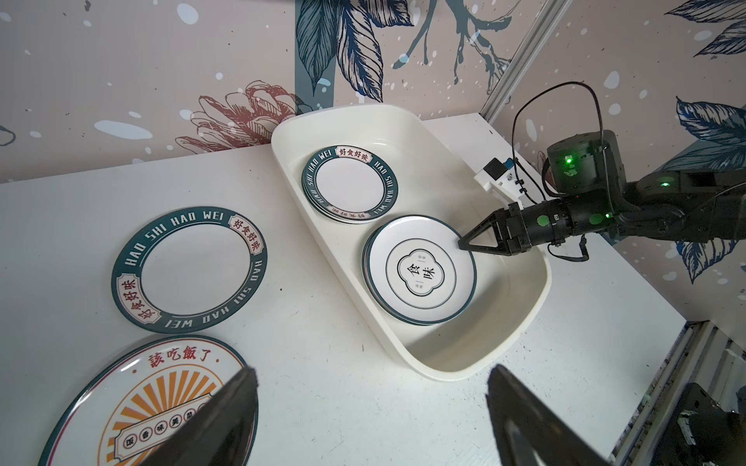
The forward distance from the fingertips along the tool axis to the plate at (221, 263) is 26.0 centimetres.
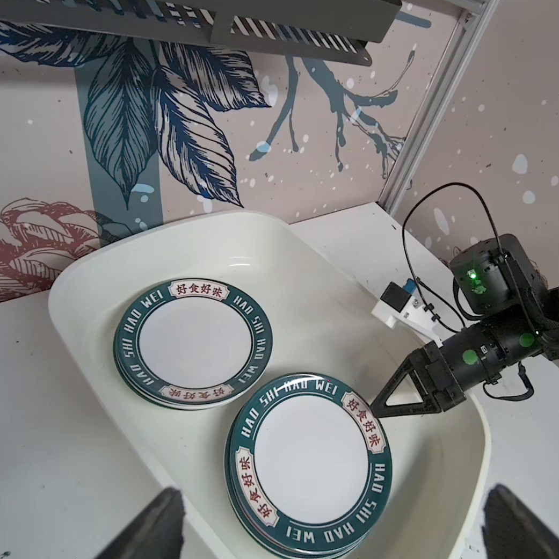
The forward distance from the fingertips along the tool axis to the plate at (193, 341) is 32.5 centimetres.
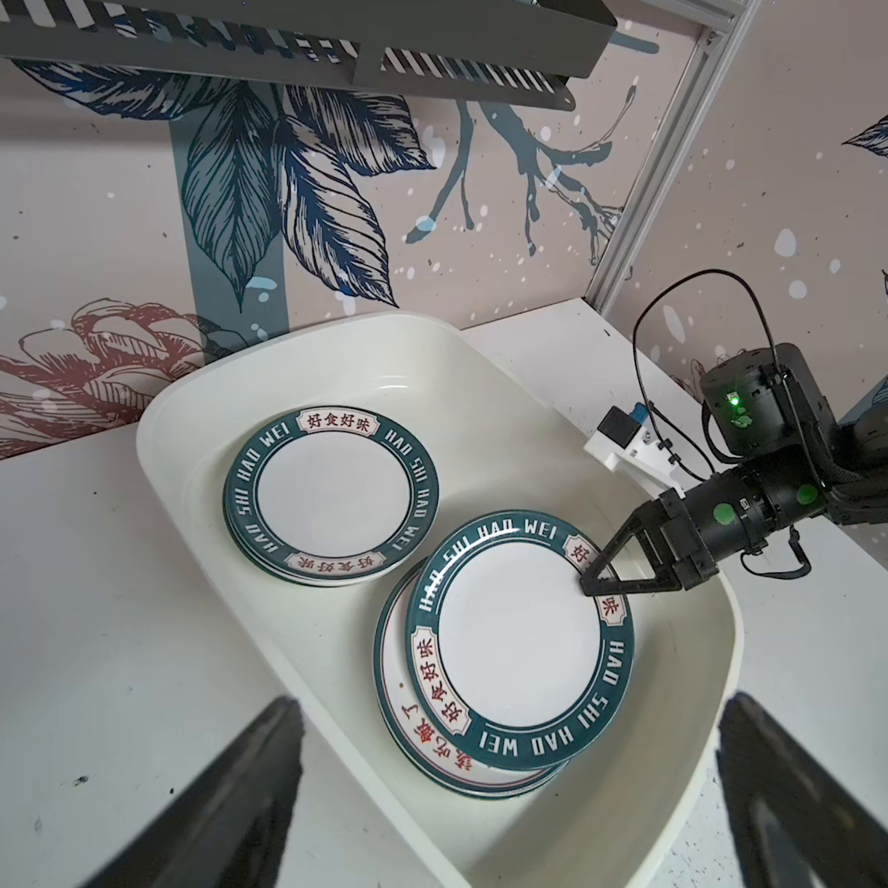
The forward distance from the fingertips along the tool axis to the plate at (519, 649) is 22.5 centimetres.
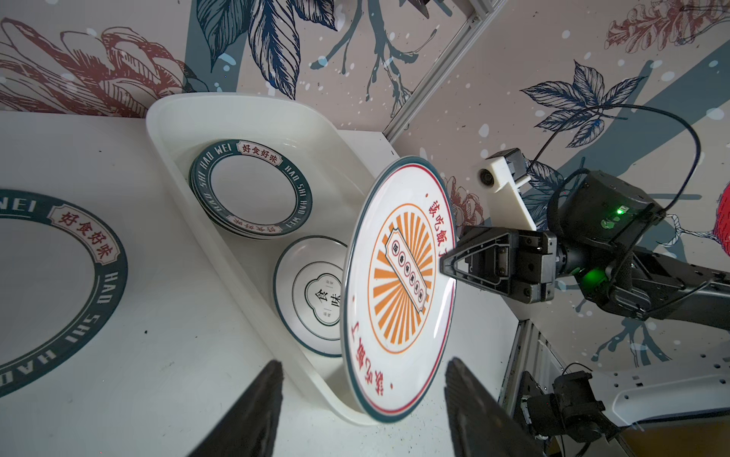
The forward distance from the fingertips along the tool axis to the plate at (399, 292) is 9.4 centimetres.
